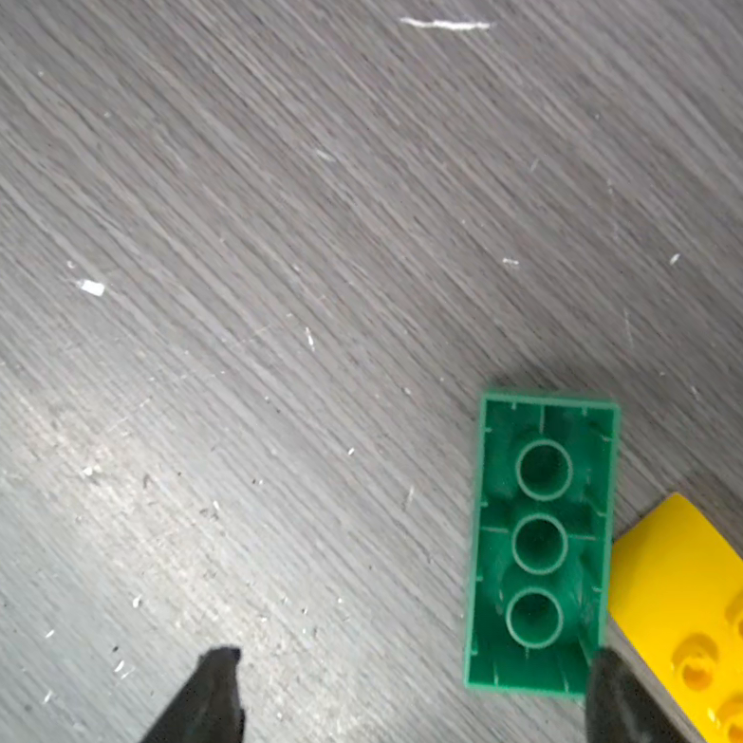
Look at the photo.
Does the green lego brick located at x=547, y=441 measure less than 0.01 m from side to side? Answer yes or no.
no
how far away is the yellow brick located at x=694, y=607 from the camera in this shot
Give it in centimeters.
around 14.8 cm
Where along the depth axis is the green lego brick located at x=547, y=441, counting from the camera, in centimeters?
around 14.7 cm
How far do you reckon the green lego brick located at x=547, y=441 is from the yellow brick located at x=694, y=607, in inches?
around 2.0 in
